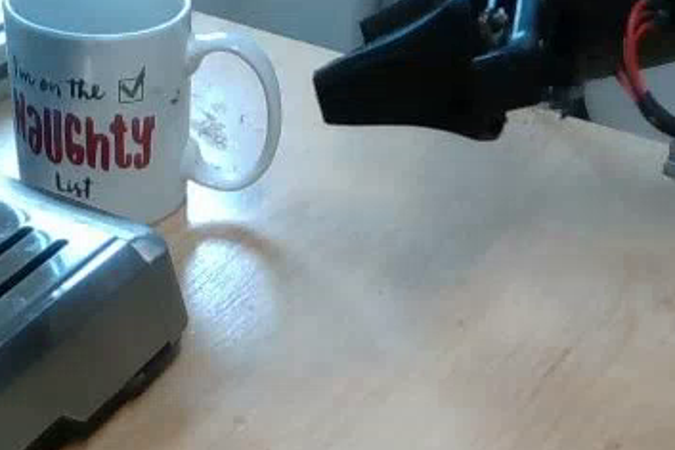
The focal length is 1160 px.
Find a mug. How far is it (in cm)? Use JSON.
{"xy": [102, 89], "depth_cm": 48.7}
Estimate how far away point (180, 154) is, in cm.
52.5
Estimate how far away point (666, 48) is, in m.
0.404
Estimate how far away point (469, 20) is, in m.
0.408
